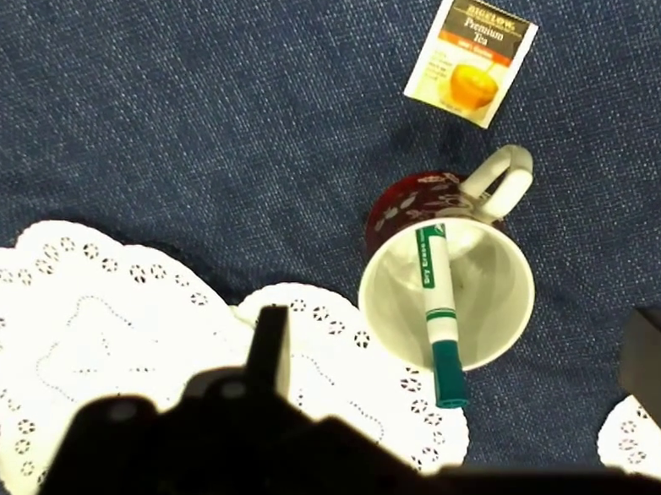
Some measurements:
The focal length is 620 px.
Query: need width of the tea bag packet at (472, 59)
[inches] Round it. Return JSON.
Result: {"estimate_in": 2}
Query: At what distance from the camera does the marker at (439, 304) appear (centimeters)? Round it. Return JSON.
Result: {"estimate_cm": 36}
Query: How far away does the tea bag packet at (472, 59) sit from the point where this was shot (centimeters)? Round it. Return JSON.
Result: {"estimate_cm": 36}
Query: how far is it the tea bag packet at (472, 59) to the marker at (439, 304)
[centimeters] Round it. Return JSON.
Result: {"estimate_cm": 15}
